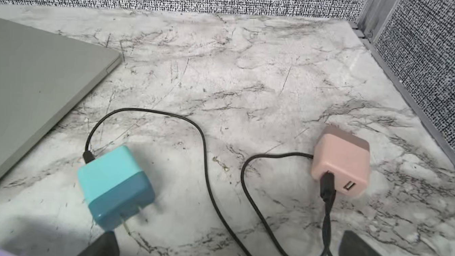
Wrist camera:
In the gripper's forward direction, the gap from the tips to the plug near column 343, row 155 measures ten centimetres.
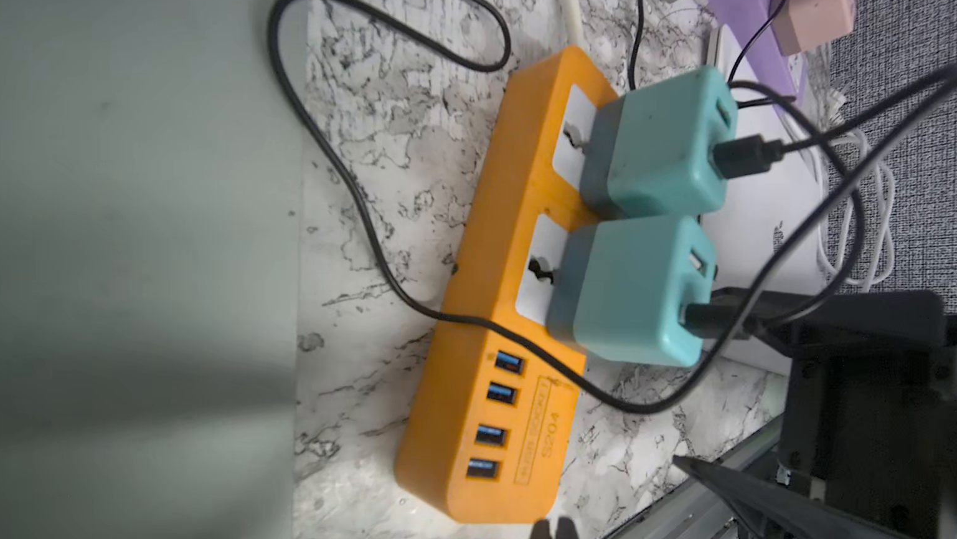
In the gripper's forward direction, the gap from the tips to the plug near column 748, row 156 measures six centimetres.
